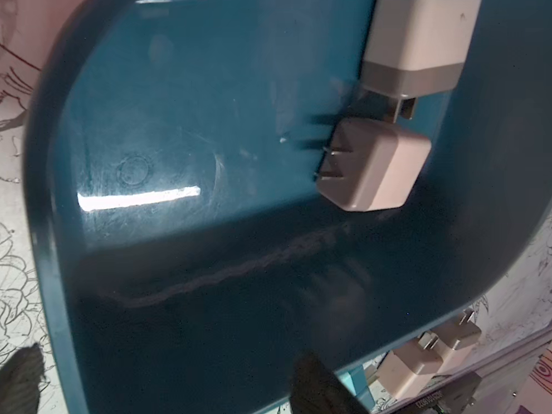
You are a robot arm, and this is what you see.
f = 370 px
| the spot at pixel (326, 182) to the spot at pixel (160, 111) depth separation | 2.8 in |
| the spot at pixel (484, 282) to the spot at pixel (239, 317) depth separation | 2.3 in |
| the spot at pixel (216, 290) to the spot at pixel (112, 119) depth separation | 2.4 in |
